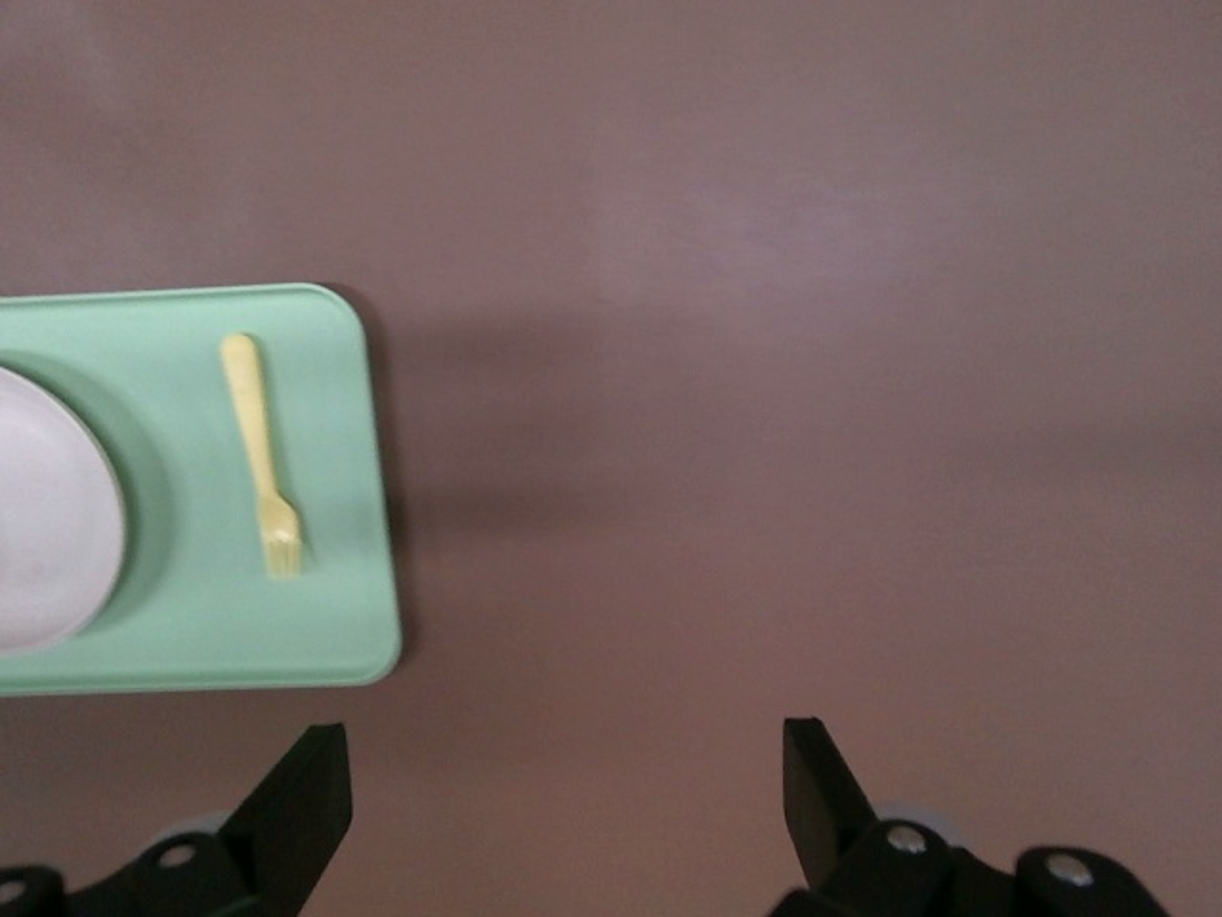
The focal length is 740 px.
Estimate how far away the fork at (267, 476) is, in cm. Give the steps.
Physical size ~ 16.0 cm
Opposite edges: (238, 335), (289, 578)
Size in the image = sqrt((289 - 238)**2 + (578 - 335)**2) = 248 px
Depth = focal length * physical size / size in the image = 740 * 16.0 / 248 = 47.7 cm
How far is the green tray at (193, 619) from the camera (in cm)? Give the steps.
Physical size ~ 26.9 cm
Opposite edges: (187, 290), (201, 685)
Size in the image = sqrt((201 - 187)**2 + (685 - 290)**2) = 395 px
Depth = focal length * physical size / size in the image = 740 * 26.9 / 395 = 50.4 cm
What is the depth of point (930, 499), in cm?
47.2
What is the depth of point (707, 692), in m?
0.507
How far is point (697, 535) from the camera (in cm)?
48.1
